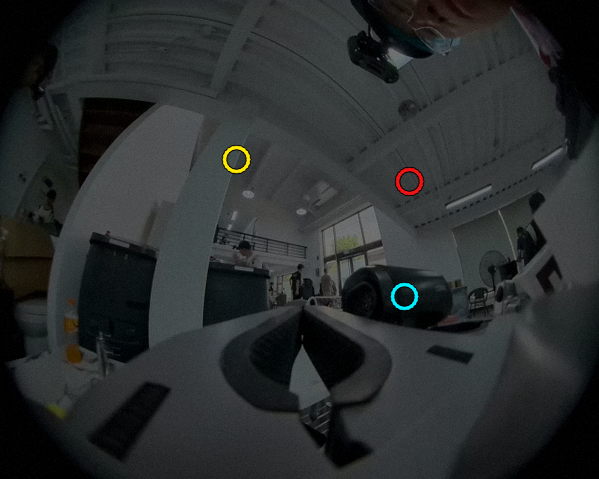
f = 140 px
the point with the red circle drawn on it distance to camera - 6.7 ft
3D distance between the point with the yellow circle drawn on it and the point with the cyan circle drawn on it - 3.1 ft
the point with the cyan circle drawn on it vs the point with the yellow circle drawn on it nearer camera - The point with the cyan circle drawn on it
